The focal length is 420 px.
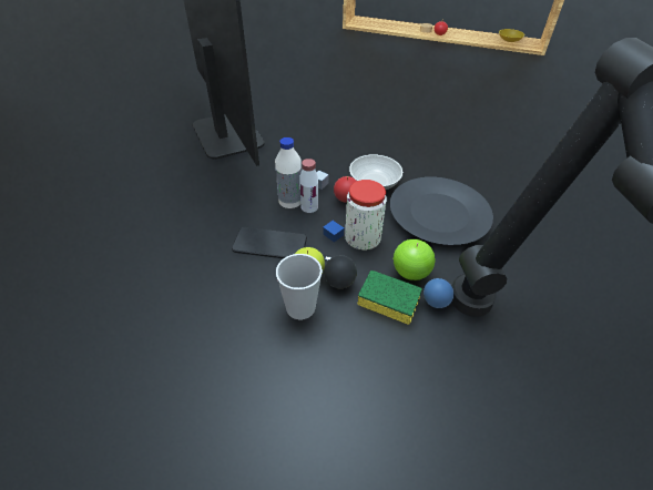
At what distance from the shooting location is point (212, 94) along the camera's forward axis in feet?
3.68

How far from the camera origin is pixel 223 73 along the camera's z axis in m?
1.03

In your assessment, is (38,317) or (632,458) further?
(38,317)

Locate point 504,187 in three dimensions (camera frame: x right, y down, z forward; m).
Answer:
(0.470, -0.151, 1.096)

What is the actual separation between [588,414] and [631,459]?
2.95 inches

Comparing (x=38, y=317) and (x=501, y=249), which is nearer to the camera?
(x=501, y=249)

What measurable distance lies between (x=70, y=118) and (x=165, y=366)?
0.98m

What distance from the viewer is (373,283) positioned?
32.88 inches

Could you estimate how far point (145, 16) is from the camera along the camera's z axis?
1.98 meters

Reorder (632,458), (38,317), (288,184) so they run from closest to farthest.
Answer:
(632,458)
(38,317)
(288,184)

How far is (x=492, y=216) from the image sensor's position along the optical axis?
3.257 feet

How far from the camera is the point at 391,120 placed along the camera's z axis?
132.7 cm

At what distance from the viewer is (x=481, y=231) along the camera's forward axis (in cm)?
96.2

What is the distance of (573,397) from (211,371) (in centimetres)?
60.9

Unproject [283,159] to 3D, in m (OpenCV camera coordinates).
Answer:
(-0.097, -0.194, 0.938)

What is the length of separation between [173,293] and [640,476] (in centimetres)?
82.9

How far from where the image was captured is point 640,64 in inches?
19.05
